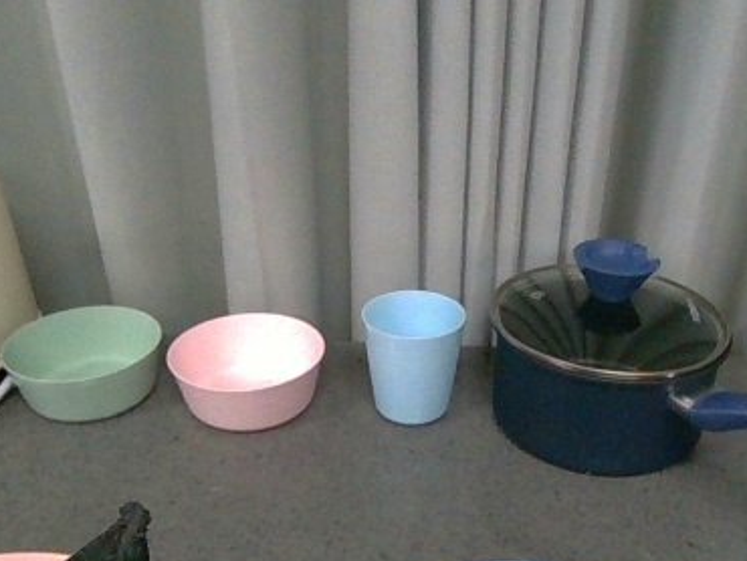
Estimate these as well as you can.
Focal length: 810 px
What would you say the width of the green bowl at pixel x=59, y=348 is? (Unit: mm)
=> 110 mm
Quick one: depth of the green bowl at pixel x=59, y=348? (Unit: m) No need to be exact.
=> 0.64 m
